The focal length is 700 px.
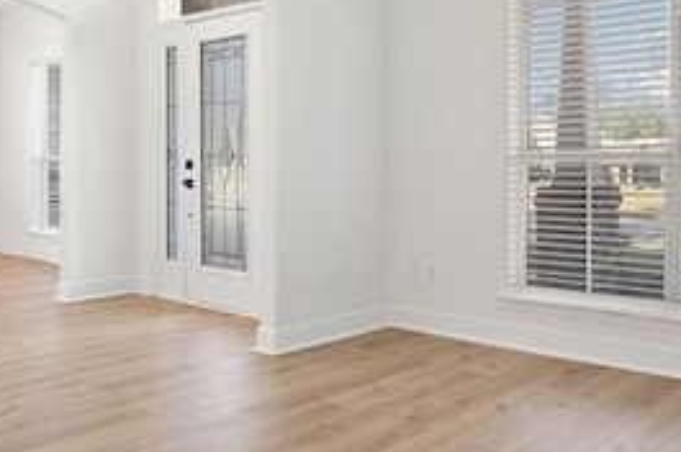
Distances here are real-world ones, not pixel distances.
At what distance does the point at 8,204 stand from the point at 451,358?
717 cm

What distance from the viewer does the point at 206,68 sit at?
5810 millimetres

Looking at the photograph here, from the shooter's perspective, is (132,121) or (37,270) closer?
(132,121)

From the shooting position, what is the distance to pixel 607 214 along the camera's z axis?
3918mm

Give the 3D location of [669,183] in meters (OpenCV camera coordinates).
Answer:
(1.79, -0.23, 3.60)

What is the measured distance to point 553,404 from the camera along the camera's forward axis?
3.31m

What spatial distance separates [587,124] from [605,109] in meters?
0.14

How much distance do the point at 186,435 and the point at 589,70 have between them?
9.26ft

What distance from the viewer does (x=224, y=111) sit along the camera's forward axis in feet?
18.6

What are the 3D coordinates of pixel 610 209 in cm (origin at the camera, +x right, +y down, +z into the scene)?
(158, -10, 390)

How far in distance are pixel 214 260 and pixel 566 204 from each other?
9.72ft

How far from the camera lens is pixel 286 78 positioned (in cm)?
436

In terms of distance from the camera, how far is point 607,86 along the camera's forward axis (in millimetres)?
3803

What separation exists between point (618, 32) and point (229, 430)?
287cm

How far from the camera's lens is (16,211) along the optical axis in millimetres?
9279

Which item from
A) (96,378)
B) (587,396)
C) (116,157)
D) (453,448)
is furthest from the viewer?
(116,157)

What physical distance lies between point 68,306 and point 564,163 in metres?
4.10

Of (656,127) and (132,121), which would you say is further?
(132,121)

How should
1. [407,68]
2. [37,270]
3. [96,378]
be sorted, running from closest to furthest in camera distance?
[96,378]
[407,68]
[37,270]

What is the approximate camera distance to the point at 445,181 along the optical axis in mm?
4619

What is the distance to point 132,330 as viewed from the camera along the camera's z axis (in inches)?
203

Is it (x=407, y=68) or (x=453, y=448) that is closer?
(x=453, y=448)

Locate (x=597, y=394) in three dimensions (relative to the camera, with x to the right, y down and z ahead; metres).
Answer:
(1.28, 0.82, 3.41)
